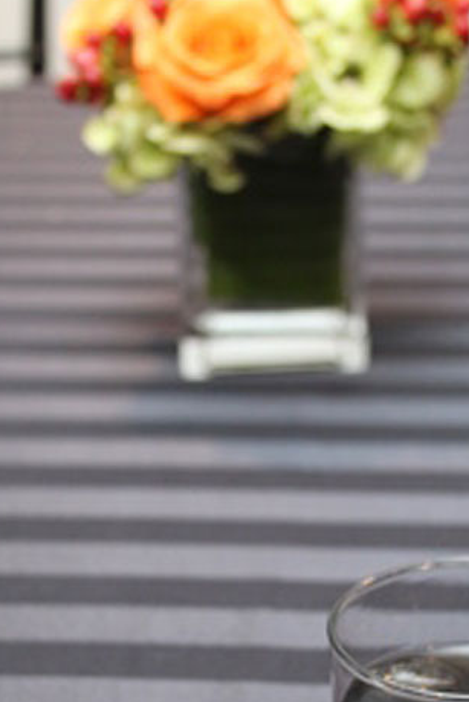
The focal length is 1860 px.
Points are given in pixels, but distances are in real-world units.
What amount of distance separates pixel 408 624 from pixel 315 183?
0.58 m

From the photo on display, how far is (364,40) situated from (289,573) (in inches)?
14.4

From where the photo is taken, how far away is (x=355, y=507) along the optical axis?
1026mm

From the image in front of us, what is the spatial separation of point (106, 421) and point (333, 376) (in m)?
0.16

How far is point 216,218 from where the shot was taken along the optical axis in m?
1.21

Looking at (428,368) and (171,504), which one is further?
(428,368)

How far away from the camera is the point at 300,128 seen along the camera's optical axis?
115 centimetres

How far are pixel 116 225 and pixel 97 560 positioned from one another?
2.12 ft

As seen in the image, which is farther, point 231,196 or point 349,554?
point 231,196

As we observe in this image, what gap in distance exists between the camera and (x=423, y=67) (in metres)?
1.16

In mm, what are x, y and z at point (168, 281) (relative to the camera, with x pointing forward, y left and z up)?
(1422, 50, 53)

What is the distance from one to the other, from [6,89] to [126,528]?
1151 millimetres

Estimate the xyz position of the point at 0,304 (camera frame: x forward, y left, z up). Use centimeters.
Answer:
(138, 17, 3)

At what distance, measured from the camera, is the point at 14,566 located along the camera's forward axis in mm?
961

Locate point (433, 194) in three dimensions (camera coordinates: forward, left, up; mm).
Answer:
(1636, -175, 138)

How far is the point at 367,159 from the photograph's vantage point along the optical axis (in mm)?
1189

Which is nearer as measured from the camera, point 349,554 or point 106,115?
point 349,554

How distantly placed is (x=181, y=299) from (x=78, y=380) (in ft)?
0.46

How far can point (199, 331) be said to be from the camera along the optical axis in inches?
48.5

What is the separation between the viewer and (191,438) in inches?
44.7

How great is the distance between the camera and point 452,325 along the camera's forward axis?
131cm
